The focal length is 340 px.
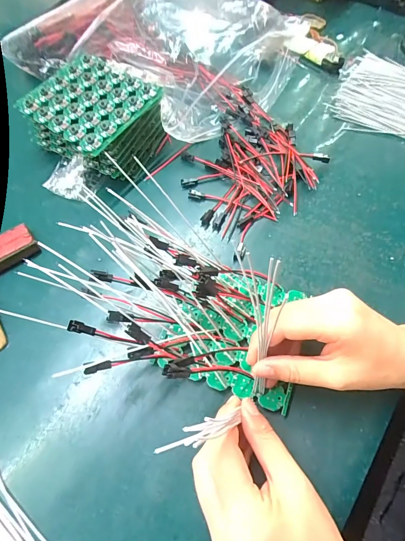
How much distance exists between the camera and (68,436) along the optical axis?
269 millimetres

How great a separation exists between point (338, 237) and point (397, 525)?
279mm

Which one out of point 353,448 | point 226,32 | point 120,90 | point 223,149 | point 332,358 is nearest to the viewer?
point 332,358

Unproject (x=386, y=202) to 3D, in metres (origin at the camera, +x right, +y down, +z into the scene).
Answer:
(0.201, -0.074, 0.370)

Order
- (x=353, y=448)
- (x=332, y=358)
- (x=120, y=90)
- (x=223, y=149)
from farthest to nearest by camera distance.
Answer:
(x=223, y=149)
(x=120, y=90)
(x=353, y=448)
(x=332, y=358)

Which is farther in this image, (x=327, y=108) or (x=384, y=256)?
(x=327, y=108)

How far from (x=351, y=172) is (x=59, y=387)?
376 mm

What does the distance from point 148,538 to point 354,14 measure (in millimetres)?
722

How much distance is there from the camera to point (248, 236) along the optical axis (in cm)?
35.3

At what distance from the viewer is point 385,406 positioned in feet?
0.90

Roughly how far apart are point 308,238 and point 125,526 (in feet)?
0.97

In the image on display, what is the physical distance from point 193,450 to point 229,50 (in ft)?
1.17

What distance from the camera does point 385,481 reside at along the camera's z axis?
327 millimetres

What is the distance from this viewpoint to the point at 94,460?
0.26 metres

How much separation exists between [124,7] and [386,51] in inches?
14.78

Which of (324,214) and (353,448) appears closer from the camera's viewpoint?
(353,448)

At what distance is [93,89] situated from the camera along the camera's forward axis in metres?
0.37

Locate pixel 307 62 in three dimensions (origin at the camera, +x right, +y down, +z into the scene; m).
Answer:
(0.149, -0.293, 0.476)

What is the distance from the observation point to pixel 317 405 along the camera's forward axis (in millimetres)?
277

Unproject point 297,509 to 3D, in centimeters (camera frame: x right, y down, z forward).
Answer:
(5.7, 14.2, 20.2)

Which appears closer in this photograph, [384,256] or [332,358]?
[332,358]

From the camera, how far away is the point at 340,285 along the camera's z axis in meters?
0.33

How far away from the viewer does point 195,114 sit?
428 mm
